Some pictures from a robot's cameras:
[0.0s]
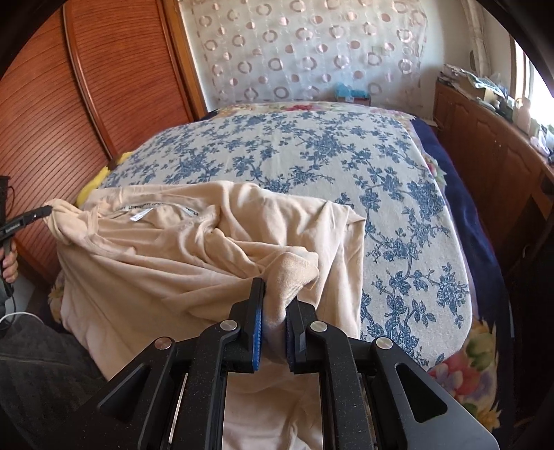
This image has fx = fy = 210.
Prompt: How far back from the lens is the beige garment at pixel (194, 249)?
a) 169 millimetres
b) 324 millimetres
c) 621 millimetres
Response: a) 169 millimetres

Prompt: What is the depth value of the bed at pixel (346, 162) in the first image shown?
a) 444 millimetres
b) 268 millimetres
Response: b) 268 millimetres

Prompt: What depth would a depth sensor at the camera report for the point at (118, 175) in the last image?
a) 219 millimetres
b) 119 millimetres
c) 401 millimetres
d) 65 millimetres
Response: c) 401 millimetres

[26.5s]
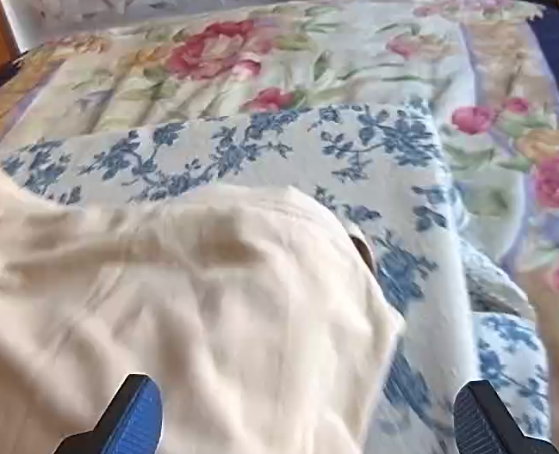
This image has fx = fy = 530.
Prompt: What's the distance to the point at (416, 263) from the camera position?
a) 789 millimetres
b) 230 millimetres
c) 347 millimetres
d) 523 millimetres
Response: b) 230 millimetres

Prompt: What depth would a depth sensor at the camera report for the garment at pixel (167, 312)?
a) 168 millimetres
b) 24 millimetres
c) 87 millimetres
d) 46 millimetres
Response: a) 168 millimetres

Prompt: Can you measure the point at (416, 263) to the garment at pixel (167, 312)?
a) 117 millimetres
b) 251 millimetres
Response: a) 117 millimetres

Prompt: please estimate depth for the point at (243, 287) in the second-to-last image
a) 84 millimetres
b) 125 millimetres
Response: b) 125 millimetres

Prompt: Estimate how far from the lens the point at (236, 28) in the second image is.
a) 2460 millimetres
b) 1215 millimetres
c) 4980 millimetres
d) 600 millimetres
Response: b) 1215 millimetres

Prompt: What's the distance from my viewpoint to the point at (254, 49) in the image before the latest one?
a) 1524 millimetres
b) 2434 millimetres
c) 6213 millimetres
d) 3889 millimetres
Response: a) 1524 millimetres

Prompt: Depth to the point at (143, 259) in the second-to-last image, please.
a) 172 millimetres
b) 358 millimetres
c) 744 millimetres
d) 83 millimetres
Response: a) 172 millimetres

